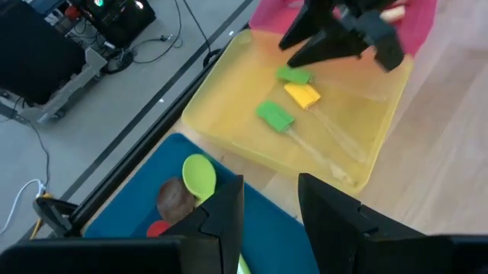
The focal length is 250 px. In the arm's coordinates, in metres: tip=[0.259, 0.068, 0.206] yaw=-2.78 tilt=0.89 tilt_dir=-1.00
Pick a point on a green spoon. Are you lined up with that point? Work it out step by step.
Green spoon: pixel (199, 174)
Where the gripper would land, going straight down: (299, 241)
Gap right in the image ≈ -0.124 m
Gap up in the image ≈ 0.085 m
Image right, in the arm's axes = (cos(yaw), sin(yaw)) = (cos(-2.78), sin(-2.78)) = (-0.935, -0.354)
Image up, in the arm's axes = (-sin(yaw), cos(yaw)) = (0.354, -0.935)
Move = gap right * image right + gap up * image up = -0.124 * (-0.935, -0.354) + 0.085 * (0.354, -0.935) = (0.146, -0.036) m
Goal = tip + move = (0.259, 0.068) + (0.146, -0.036) = (0.405, 0.032) m
Distance to move = sqrt(0.146^2 + (-0.036)^2) = 0.150 m
Lined up (within 0.02 m)? 0.150 >= 0.02, so no
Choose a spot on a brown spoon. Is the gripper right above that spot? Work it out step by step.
Brown spoon: pixel (174, 195)
Where the gripper would land, going straight down: (299, 241)
Gap right in the image ≈ -0.167 m
Gap up in the image ≈ 0.064 m
Image right, in the arm's axes = (cos(yaw), sin(yaw)) = (cos(-2.78), sin(-2.78)) = (-0.935, -0.354)
Image up, in the arm's axes = (-sin(yaw), cos(yaw)) = (0.354, -0.935)
Move = gap right * image right + gap up * image up = -0.167 * (-0.935, -0.354) + 0.064 * (0.354, -0.935) = (0.179, -0.001) m
Goal = tip + move = (0.259, 0.068) + (0.179, -0.001) = (0.438, 0.067) m
Distance to move = sqrt(0.179^2 + (-0.001)^2) = 0.179 m
Lined up (within 0.02 m)? 0.179 >= 0.02, so no
